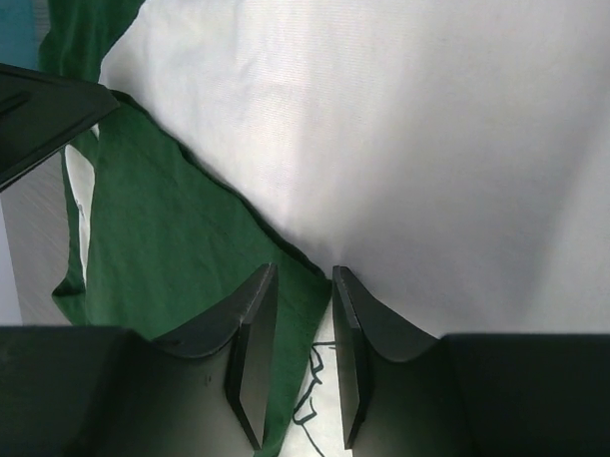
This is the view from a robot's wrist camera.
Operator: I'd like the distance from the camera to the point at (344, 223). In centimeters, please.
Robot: approximately 14.1 centimeters
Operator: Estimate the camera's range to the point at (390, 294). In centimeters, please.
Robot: approximately 13.5 centimeters
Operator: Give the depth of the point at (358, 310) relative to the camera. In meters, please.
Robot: approximately 0.095 meters
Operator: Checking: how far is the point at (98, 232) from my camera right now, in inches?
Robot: approximately 10.8 inches
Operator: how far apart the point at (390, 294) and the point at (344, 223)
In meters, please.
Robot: approximately 0.030 meters
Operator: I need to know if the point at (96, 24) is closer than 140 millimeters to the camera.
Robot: no
